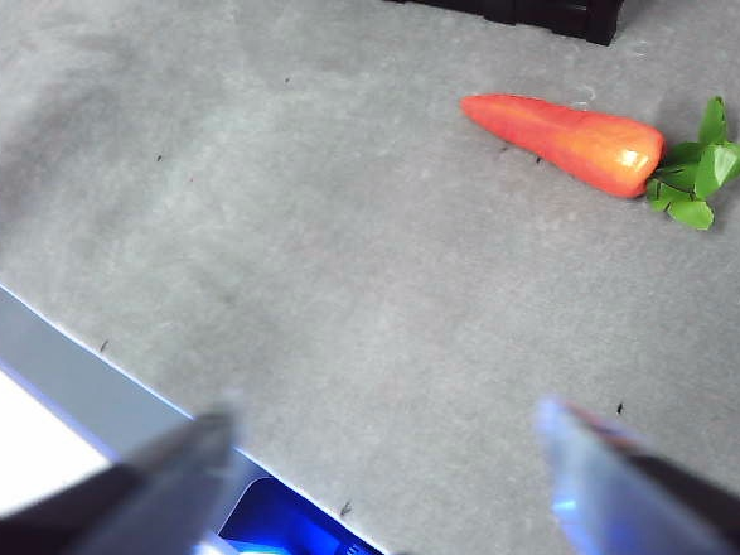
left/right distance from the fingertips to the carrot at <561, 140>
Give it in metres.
right by 0.101m
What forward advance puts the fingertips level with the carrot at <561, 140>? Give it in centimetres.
approximately 23.8cm
